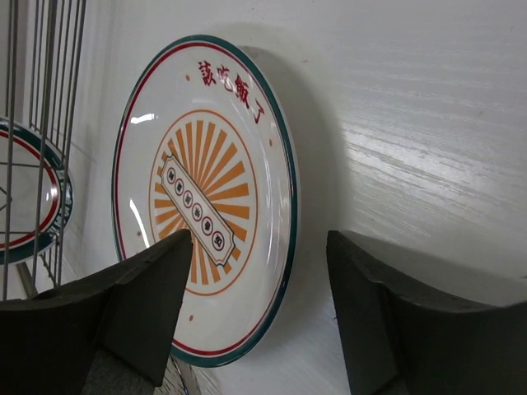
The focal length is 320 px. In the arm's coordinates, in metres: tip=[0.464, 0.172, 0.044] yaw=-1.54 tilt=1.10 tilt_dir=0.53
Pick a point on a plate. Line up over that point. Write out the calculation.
Plate: at (206, 164)
Going straight down, the gripper lands at: (282, 234)
Gap right in the image ≈ -0.068 m
Gap up in the image ≈ 0.041 m
Image right, in the arm's axes = (cos(yaw), sin(yaw)) = (cos(-1.54), sin(-1.54)) = (0.031, -1.000)
Image up, in the arm's axes = (-sin(yaw), cos(yaw)) = (1.000, 0.031)
Move = gap right * image right + gap up * image up = -0.068 * (0.031, -1.000) + 0.041 * (1.000, 0.031) = (0.039, 0.069) m
Target = tip + move = (0.464, 0.172) + (0.039, 0.069) = (0.503, 0.241) m
Length of the move = sqrt(0.039^2 + 0.069^2) = 0.079 m
Lined up already (within 0.02 m)? 0.079 >= 0.02, so no
